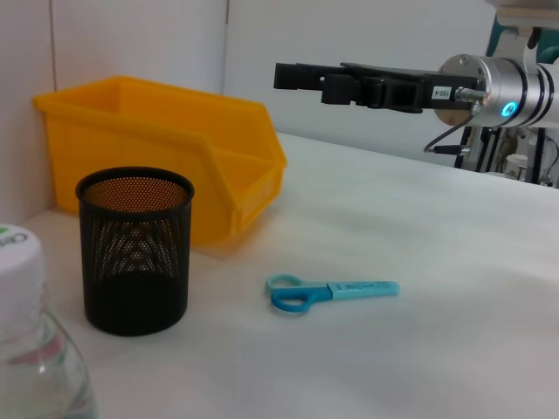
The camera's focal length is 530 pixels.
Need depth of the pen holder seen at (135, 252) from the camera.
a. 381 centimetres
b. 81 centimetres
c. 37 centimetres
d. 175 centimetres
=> c.
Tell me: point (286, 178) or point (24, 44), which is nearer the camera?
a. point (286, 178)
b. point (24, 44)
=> b.
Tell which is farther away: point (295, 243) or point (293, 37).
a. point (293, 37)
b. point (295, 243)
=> a.
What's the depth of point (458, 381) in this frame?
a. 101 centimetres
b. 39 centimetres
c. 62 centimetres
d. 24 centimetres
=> b.
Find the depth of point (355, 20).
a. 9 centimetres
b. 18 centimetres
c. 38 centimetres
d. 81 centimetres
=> d.
